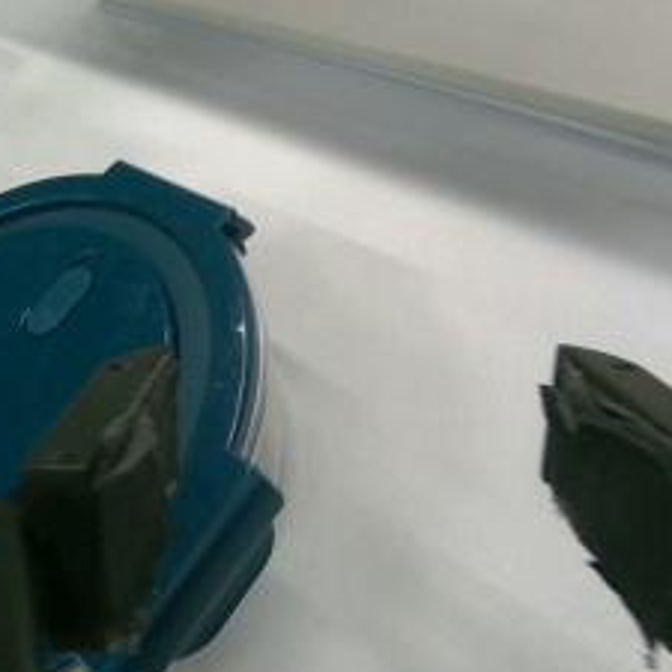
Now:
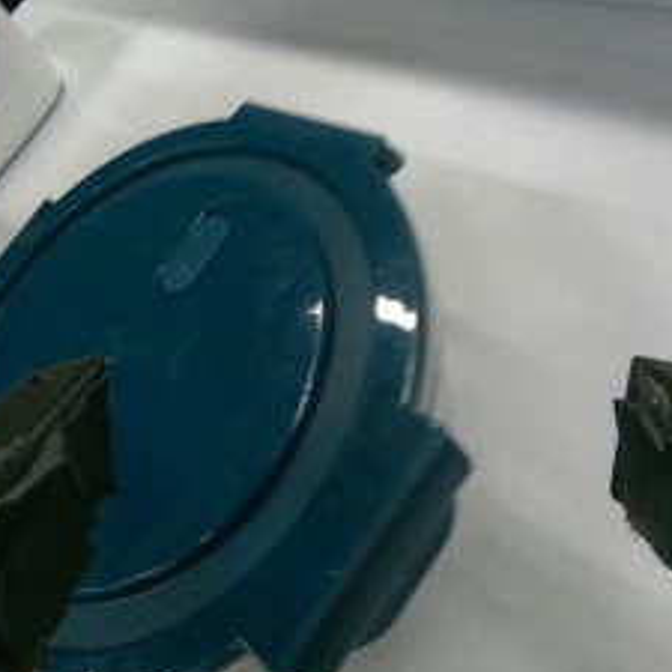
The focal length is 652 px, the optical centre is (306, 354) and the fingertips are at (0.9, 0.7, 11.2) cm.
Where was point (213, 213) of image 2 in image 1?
[79, 263]
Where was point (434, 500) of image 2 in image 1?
[247, 532]
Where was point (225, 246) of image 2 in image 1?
[87, 295]
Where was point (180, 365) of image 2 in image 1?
[37, 404]
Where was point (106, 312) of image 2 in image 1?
out of view
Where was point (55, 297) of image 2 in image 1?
out of view
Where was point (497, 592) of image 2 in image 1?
[319, 606]
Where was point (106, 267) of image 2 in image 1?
out of view
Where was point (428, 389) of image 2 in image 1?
[250, 437]
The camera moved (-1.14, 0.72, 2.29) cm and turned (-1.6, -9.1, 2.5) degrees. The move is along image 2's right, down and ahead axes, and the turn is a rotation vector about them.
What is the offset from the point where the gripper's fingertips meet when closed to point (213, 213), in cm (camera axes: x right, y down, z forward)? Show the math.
Same point in image 1: (79, 263)
Lens distortion: small
Corrected for the turn = (79, 263) rotated by (1.6, 9.1, -2.5) degrees = (185, 256)
Shift in y = 256 - 213 = 43 px
Pixels from centre = 256 - 354 = -98 px
Depth = (focal length * move down - pixels from centre * move ahead) / shift = (652 * 0.72 - (-98) * 2.29) / 43 = (469.44 - (-224.42)) / 43 = 693.86 / 43 = 16.1 cm
Right of the camera = (x - centre x) * depth / focal length = (213 - 306) * 16.1 / 652 = -2.3 cm
Down from the camera = (y - centre y) * depth / focal length = (213 - 354) * 16.1 / 652 = -3.5 cm
Offset = (right, down, depth) - fingertips = (-2.3, -3.5, 16.1) - (0.9, 0.7, 11.2) = (-3.2, -4.2, 4.9) cm
Is that point where the fingertips would close? no
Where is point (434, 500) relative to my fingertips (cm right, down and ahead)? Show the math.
Same point in image 1: (247, 532)
Lens distortion: small
Corrected for the turn = (247, 532) rotated by (1.6, 9.1, -2.5) degrees = (358, 513)
Shift in x = 358 - 434 = -76 px
Pixels from centre = 358 - 306 = 52 px
Depth = (focal length * move right - pixels from centre * move ahead) / shift = (652 * (-1.14) - 52 * 2.29) / (-76) = (-743.28 - 119.08) / (-76) = -862.36 / (-76) = 11.3 cm
Right of the camera = (x - centre x) * depth / focal length = (434 - 306) * 11.3 / 652 = 2.2 cm
Down from the camera = (y - centre y) * depth / focal length = (500 - 354) * 11.3 / 652 = 2.5 cm
Offset = (right, down, depth) - fingertips = (2.2, 2.5, 11.3) - (0.9, 0.7, 11.2) = (1.3, 1.8, 0.1) cm
Is that point where the fingertips would close? maybe
